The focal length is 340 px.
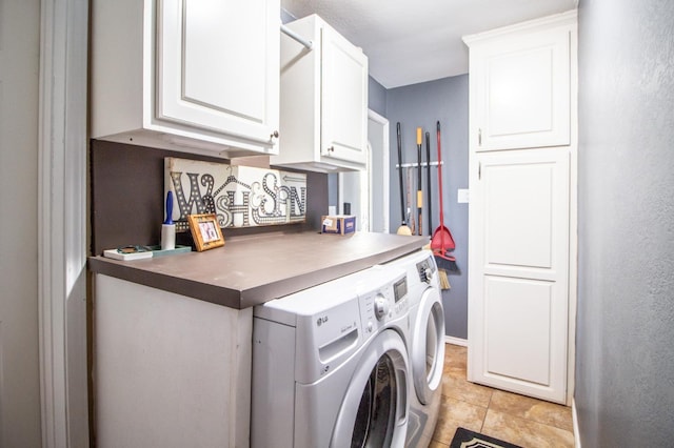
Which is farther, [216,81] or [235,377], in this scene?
[216,81]

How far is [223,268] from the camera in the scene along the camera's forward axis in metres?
0.98

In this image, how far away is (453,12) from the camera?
204 centimetres

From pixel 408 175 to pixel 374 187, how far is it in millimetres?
350

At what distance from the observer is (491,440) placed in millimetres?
1725

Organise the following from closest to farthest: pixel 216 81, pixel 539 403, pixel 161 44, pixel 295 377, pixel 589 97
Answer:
pixel 295 377, pixel 161 44, pixel 216 81, pixel 589 97, pixel 539 403

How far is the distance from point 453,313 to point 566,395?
3.48ft

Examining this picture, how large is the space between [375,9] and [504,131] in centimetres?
109

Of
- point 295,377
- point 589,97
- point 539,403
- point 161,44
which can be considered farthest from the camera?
point 539,403

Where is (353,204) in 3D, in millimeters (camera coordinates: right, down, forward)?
(152, -181, 3189)

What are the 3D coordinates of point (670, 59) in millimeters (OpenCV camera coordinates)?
(535, -264, 551)

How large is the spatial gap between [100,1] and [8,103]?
1.40 feet

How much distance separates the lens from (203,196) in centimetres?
149

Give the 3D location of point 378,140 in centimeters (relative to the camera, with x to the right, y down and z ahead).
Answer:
(40, -81, 334)

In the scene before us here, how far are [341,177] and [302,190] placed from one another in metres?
0.72

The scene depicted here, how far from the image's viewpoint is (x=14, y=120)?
107cm

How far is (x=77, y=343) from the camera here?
111 cm

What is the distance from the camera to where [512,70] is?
2.14m

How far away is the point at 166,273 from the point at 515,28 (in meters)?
2.37

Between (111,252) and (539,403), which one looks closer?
(111,252)

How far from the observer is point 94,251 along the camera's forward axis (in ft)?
3.74

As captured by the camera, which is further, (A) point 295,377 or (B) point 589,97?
(B) point 589,97

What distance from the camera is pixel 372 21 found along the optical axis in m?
2.14
